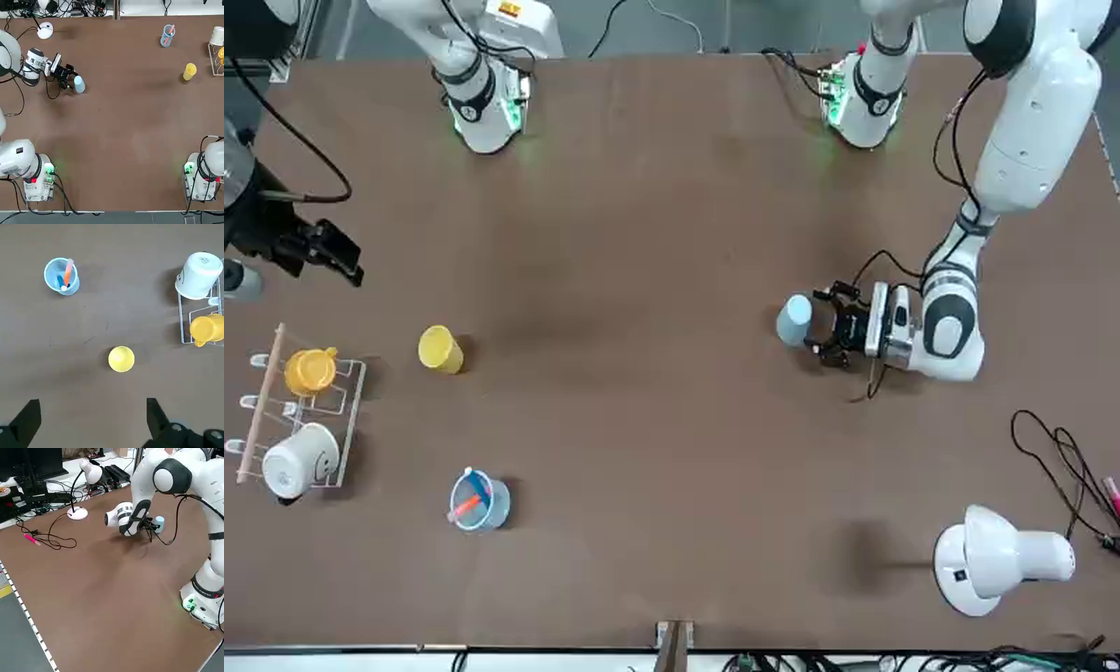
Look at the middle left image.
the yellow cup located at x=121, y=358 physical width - 7.7 centimetres
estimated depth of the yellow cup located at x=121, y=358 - 54.5 centimetres
